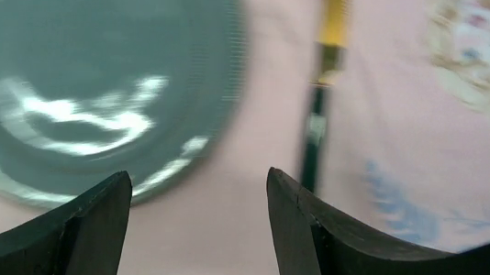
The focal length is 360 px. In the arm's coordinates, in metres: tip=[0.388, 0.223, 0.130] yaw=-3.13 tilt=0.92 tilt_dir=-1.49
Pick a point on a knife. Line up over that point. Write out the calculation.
Knife: at (328, 47)
Going straight down, the gripper lands at: (216, 166)
Gap right in the image ~ 0.072 m
Gap up in the image ~ 0.074 m
Image right, in the arm's axes = (cos(yaw), sin(yaw)) = (cos(-3.13), sin(-3.13)) = (-1.000, -0.012)
Image up, in the arm's axes = (-sin(yaw), cos(yaw)) = (0.012, -1.000)
Move = gap right * image right + gap up * image up = 0.072 * (-1.000, -0.012) + 0.074 * (0.012, -1.000) = (-0.071, -0.075) m
Target = tip + move = (0.388, 0.223) + (-0.071, -0.075) = (0.317, 0.148) m
Length of the move = sqrt((-0.071)**2 + (-0.075)**2) = 0.103 m
Lined up to begin with (within 0.02 m)? 0.103 >= 0.02, so no
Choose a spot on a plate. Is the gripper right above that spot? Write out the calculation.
Plate: at (81, 56)
Going straight down, the gripper lands at: (216, 166)
Gap right in the image ~ -0.086 m
Gap up in the image ~ 0.073 m
Image right, in the arm's axes = (cos(yaw), sin(yaw)) = (cos(-3.13), sin(-3.13)) = (-1.000, -0.012)
Image up, in the arm's axes = (-sin(yaw), cos(yaw)) = (0.012, -1.000)
Move = gap right * image right + gap up * image up = -0.086 * (-1.000, -0.012) + 0.073 * (0.012, -1.000) = (0.087, -0.072) m
Target = tip + move = (0.388, 0.223) + (0.087, -0.072) = (0.475, 0.151) m
Length of the move = sqrt(0.087**2 + (-0.072)**2) = 0.113 m
Lined up (within 0.02 m)? 0.113 >= 0.02, so no
